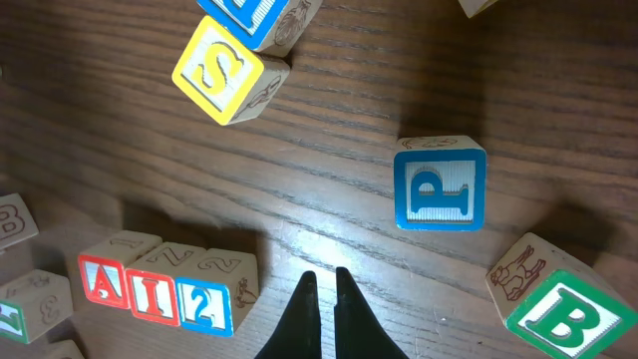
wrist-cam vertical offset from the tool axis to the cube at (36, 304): 8.6 cm down
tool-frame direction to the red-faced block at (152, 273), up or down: down
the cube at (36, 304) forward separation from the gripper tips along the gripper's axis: 7.8 cm
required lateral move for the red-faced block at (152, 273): left
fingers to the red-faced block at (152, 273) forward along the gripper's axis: 5.2 cm
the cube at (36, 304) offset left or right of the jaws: 17.7 cm left
